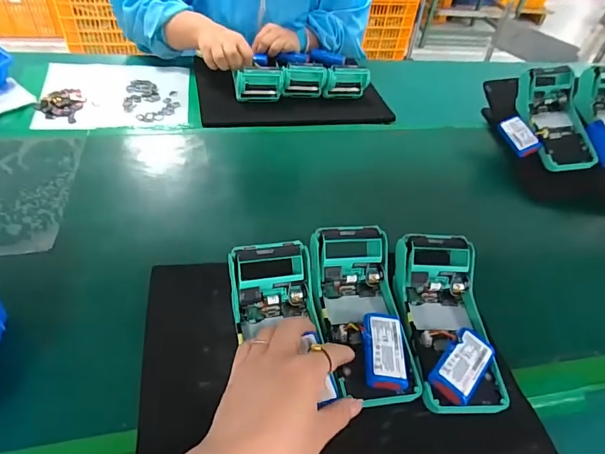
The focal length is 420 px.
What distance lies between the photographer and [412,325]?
1.337ft

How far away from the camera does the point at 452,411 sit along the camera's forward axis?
14.21 inches

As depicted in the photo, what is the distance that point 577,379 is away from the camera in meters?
0.43

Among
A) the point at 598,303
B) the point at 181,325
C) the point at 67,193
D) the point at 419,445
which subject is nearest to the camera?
the point at 419,445

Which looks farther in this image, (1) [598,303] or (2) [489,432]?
(1) [598,303]

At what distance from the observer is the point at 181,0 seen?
2.539 feet

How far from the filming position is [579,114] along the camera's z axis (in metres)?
0.67

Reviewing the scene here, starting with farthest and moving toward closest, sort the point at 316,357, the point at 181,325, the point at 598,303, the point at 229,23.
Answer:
the point at 229,23 → the point at 598,303 → the point at 181,325 → the point at 316,357

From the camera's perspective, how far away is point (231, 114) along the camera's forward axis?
72.8cm

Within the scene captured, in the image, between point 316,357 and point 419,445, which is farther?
point 419,445

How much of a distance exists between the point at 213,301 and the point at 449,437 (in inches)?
9.76

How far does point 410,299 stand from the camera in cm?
44.7

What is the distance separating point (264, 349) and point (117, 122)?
1.692 ft

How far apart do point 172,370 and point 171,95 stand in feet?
1.75

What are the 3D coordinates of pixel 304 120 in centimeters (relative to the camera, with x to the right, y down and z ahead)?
(0.3, -19.4, 76.7)

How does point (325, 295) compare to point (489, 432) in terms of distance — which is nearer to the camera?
point (489, 432)

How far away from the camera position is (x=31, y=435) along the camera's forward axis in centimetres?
35.1

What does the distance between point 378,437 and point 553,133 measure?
0.56m

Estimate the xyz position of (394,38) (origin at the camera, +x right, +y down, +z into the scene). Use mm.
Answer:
(468, -961, 2151)

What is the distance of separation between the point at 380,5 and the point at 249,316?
2.00 meters

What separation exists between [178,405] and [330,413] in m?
0.13

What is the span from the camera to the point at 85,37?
181.3cm

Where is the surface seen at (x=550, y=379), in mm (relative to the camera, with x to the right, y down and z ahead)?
(261, 161, 445)
